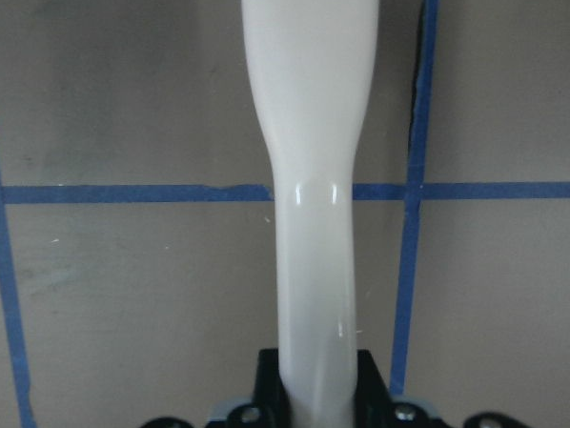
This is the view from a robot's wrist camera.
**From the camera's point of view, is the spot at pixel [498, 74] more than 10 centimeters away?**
Yes

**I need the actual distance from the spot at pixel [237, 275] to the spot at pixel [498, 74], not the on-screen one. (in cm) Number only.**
19

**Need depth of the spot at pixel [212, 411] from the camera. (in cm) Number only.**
28

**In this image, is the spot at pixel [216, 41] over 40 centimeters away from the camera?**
No

